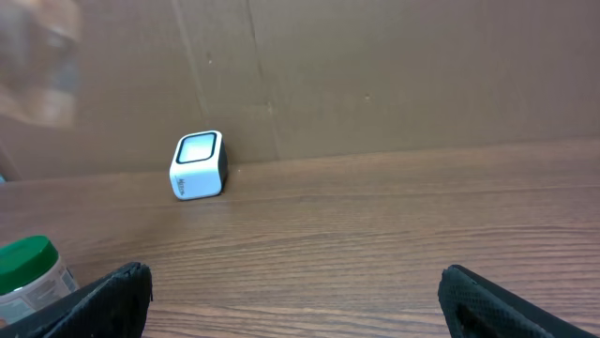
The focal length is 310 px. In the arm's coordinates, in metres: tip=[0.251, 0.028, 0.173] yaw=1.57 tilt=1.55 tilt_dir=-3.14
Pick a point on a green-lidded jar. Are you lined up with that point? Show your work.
Green-lidded jar: at (38, 282)
Where the gripper would land if lowered straight down: below the picture
Gap right in the picture ≈ -0.298 m
Gap up in the picture ≈ 0.162 m
Picture right, in the arm's axes = (cos(yaw), sin(yaw)) = (cos(1.57), sin(1.57)) = (0.001, 1.000)
Picture up, in the arm's axes = (-sin(yaw), cos(yaw)) = (-1.000, 0.001)
Move = gap right × picture right + gap up × picture up = -0.298 × (0.001, 1.000) + 0.162 × (-1.000, 0.001) = (-0.162, -0.298) m
New position = tip + move = (0.251, 0.028) + (-0.162, -0.298) = (0.089, -0.270) m
Distance to move = √((-0.162)² + (-0.298)²) = 0.339 m
Lined up (within 0.02 m)? 0.339 ≥ 0.02, so no
